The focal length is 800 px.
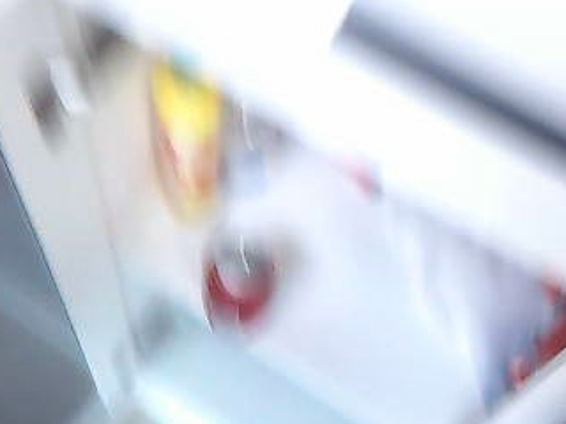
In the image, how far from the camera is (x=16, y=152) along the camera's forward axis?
576mm

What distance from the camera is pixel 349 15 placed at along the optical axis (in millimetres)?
339

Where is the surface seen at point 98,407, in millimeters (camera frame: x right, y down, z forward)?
(-267, 282, 1151)

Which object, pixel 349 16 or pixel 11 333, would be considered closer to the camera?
pixel 349 16

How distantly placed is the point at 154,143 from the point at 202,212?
0.112 m

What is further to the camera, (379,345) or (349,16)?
(379,345)

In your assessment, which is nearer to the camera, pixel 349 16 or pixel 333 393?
pixel 349 16

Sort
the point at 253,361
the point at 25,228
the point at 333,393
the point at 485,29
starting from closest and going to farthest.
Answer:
the point at 485,29, the point at 25,228, the point at 333,393, the point at 253,361

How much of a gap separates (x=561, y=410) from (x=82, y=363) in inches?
25.61

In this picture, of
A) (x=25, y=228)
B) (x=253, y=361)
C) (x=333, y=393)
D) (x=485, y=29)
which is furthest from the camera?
(x=253, y=361)

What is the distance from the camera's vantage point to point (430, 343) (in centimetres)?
80.8

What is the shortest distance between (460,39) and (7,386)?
25.93 inches

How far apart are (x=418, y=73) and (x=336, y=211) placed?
531 millimetres

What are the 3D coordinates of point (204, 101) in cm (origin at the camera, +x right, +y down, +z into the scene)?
(-6.6, -9.3, 67.7)

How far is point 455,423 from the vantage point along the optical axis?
0.772 m

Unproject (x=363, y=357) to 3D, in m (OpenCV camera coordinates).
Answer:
(0.080, 0.145, 0.798)

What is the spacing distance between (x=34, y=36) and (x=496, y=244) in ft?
1.038

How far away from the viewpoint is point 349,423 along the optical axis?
117.6cm

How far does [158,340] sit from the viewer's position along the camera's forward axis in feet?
3.925

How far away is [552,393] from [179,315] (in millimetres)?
809

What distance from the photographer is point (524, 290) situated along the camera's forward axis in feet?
2.710

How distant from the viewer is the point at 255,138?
0.820 metres

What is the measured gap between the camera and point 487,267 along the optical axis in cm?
83.7
